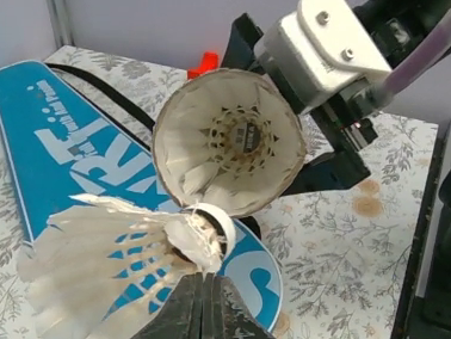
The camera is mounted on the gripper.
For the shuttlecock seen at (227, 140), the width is 68 mm.
